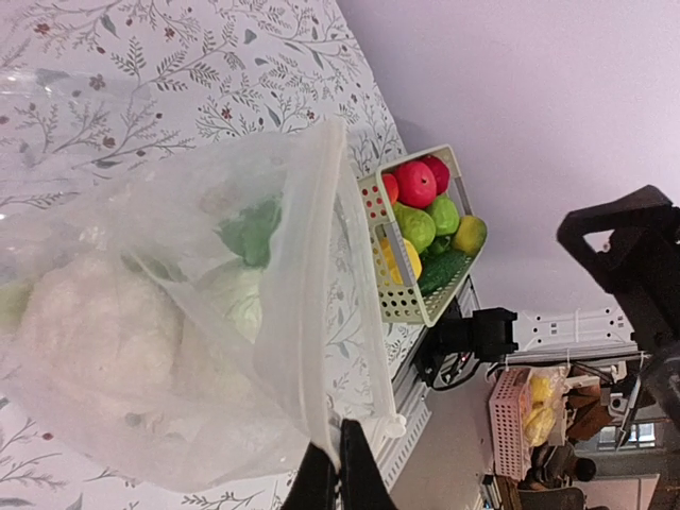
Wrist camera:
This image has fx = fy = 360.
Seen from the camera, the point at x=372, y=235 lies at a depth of 44 centimeters.
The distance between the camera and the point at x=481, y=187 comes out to 67 centimeters.
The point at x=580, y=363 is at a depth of 68 centimeters.
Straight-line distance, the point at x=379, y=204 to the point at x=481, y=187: 36 centimeters.
